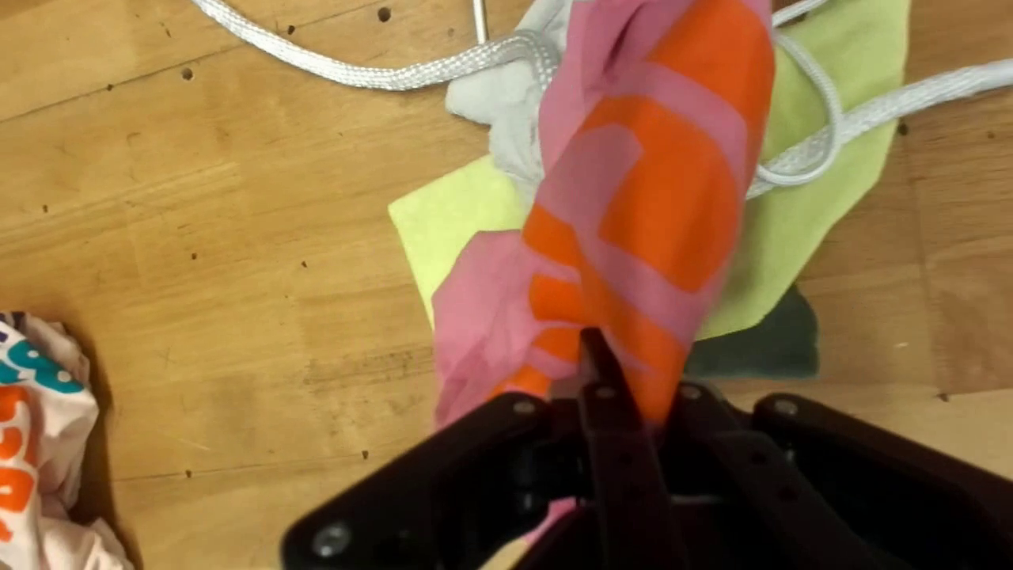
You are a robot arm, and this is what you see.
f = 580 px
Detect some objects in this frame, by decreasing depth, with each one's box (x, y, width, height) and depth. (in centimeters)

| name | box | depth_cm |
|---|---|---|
| light gray cloth | [446, 0, 127, 207] | 34.0 |
| dark green cloth | [685, 285, 134, 93] | 33.8 |
| white rope | [192, 0, 821, 199] | 30.3 |
| yellow cloth | [389, 0, 521, 339] | 29.9 |

